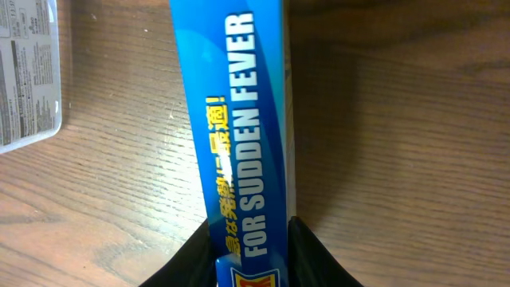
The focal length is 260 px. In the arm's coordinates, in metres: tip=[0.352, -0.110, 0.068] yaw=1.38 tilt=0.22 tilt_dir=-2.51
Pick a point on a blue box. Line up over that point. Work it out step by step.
Blue box: pixel (233, 42)
Where the gripper would land: (252, 237)
Gap right in the picture ≈ -0.002 m
Gap up in the picture ≈ 0.066 m
Picture right, in the arm's axes = (cos(yaw), sin(yaw)) = (cos(1.38), sin(1.38)) = (0.190, 0.982)
Picture up, in the arm's axes = (-sin(yaw), cos(yaw)) = (-0.982, 0.190)
Move = gap right × picture right + gap up × picture up = -0.002 × (0.190, 0.982) + 0.066 × (-0.982, 0.190) = (-0.065, 0.011) m
Target = tip + move = (0.352, -0.110) + (-0.065, 0.011) = (0.287, -0.099) m
Distance to move = √((-0.065)² + 0.011²) = 0.066 m
Already lined up (within 0.02 m)? 0.066 ≥ 0.02, so no
